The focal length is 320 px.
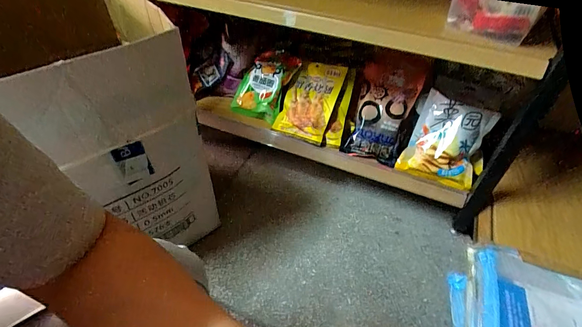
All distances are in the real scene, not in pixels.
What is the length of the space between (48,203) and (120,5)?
54.0 centimetres

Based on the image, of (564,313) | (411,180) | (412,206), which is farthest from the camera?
(412,206)

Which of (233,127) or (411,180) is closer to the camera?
(411,180)

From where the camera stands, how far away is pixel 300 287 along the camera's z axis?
0.705 m

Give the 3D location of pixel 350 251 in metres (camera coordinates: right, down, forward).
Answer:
(0.144, 0.213, 0.772)

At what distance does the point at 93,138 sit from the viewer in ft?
1.479

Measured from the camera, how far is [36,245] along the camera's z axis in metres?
0.212

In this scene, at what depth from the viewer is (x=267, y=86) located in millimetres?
909

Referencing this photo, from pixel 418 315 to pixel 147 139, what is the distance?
632 mm

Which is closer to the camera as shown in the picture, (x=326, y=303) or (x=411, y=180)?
(x=326, y=303)

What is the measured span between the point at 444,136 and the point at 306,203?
38.3 cm

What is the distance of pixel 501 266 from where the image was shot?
1.584 ft

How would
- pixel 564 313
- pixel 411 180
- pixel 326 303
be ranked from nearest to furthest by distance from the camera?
pixel 564 313 → pixel 326 303 → pixel 411 180

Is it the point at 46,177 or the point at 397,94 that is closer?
the point at 46,177

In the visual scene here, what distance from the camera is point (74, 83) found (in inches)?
15.57

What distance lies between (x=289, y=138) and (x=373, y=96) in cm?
25.0

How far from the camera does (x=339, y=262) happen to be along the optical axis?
0.749 metres

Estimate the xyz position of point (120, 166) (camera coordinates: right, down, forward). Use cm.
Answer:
(-26.6, 0.4, 49.9)

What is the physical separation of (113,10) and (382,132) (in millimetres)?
654

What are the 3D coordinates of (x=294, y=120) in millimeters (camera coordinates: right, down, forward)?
(9, -117, 859)

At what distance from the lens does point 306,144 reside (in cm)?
85.8

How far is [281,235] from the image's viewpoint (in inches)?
31.30

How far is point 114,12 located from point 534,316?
87.4 centimetres
